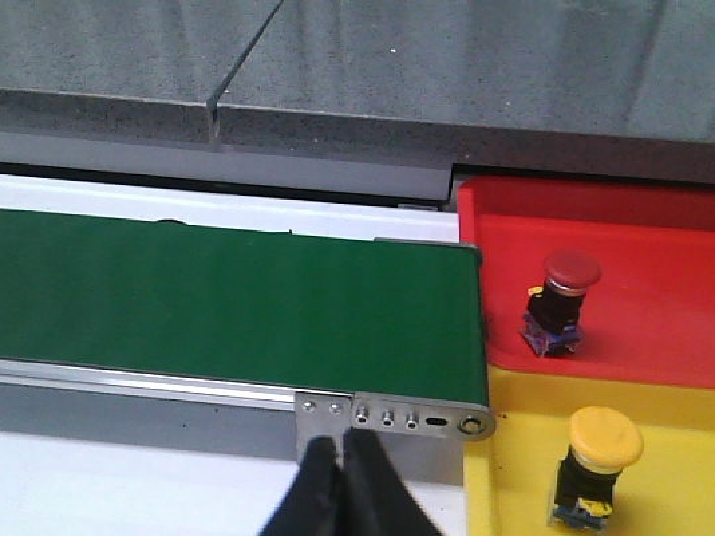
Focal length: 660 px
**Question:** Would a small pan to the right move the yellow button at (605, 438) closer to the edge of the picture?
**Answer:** no

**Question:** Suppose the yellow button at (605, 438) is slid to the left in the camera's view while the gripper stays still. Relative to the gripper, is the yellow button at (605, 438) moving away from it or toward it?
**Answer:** toward it

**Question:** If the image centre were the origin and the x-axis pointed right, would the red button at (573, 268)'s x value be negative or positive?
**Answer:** positive

